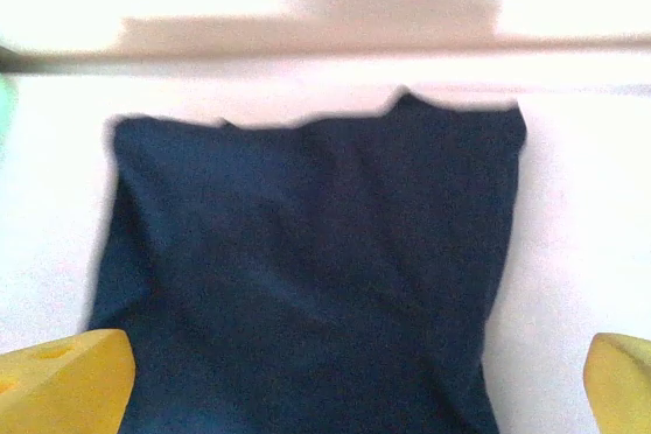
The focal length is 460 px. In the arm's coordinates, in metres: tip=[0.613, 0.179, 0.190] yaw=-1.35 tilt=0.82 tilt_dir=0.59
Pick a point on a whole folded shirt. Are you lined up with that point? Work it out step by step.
Whole folded shirt: at (320, 284)
Going straight down, the gripper lands at: (462, 336)
Gap right in the picture ≈ -0.074 m
Gap up in the picture ≈ 0.027 m
Picture right, in the arm's axes = (cos(yaw), sin(yaw)) = (cos(-1.35), sin(-1.35)) = (0.219, -0.976)
Picture up, in the arm's axes = (-sin(yaw), cos(yaw)) = (0.976, 0.219)
Move = gap right * picture right + gap up * picture up = -0.074 * (0.219, -0.976) + 0.027 * (0.976, 0.219) = (0.010, 0.078) m
Target = tip + move = (0.613, 0.179) + (0.010, 0.078) = (0.623, 0.257) m
Length of the move = sqrt(0.010^2 + 0.078^2) = 0.079 m
Lined up (within 0.02 m)? 0.079 >= 0.02, so no
